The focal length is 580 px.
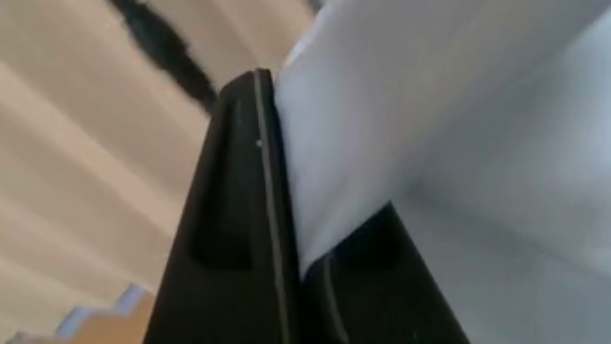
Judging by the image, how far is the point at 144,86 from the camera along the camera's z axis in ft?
2.60

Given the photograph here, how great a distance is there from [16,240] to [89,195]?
17.0 centimetres

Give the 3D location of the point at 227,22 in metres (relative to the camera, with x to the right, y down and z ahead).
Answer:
(-0.108, -0.204, 0.759)

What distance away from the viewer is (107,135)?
2.816ft

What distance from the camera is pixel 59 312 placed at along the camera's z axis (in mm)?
1187

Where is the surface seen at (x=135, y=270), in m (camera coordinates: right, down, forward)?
(-0.354, 0.203, 1.160)

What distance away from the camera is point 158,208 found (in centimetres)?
102.8

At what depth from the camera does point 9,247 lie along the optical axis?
3.224 feet

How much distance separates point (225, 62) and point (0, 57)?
0.31 meters

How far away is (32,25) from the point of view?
2.181ft

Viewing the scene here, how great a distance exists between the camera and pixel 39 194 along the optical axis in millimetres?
902

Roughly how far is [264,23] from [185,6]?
127 millimetres

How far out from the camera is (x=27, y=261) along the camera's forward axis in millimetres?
1027

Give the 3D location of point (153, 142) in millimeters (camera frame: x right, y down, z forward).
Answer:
(-247, -47, 893)

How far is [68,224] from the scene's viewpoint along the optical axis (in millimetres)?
982
